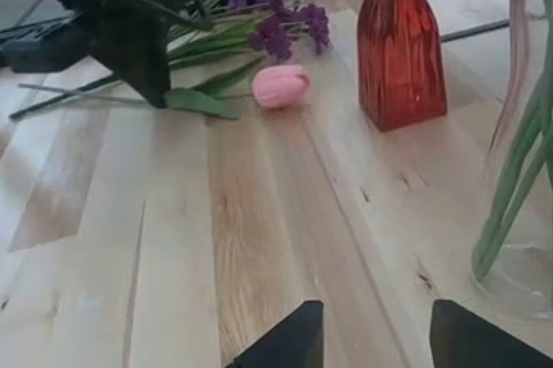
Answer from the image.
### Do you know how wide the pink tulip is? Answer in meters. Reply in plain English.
Maybe 0.04 m.

